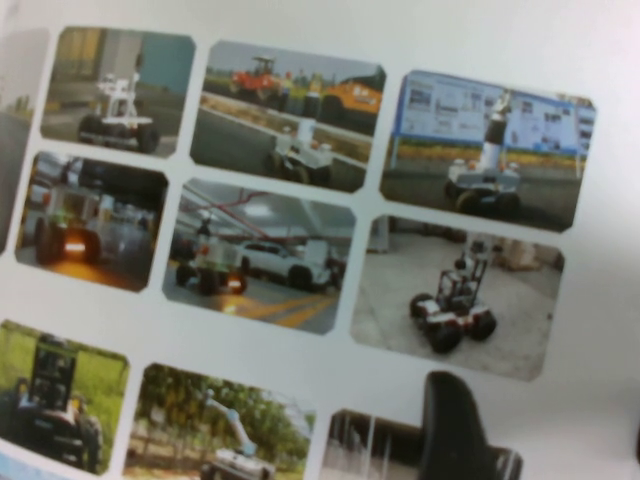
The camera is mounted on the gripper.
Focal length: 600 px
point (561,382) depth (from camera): 125 mm
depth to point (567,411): 125 mm
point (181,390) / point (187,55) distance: 76 mm
